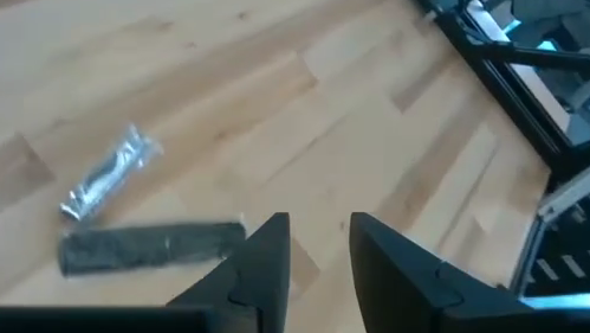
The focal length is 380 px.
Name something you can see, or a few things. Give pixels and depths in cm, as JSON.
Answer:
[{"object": "dark grey stick", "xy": [153, 247], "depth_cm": 26.5}]

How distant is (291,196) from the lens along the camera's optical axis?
0.340 m

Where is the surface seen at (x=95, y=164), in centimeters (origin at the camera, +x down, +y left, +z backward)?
(-0.2, 14.0, -26.6)

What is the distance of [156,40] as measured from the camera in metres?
0.330

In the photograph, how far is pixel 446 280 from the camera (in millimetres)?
67

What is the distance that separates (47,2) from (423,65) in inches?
17.41

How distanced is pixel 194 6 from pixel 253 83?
0.094m

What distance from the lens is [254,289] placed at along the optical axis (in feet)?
0.206

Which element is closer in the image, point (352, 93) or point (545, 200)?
point (352, 93)

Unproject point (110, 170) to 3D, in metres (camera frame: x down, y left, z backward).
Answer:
(0.003, 0.131, -0.271)

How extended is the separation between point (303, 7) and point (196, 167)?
25.1 centimetres

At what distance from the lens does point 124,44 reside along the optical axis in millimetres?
314

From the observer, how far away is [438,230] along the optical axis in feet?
1.378

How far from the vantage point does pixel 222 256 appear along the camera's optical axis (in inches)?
11.34

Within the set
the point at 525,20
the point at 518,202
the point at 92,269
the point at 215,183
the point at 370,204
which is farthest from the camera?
the point at 525,20

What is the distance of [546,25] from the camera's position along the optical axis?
1876mm

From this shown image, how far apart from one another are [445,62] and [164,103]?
0.428m

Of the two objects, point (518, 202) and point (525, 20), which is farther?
point (525, 20)
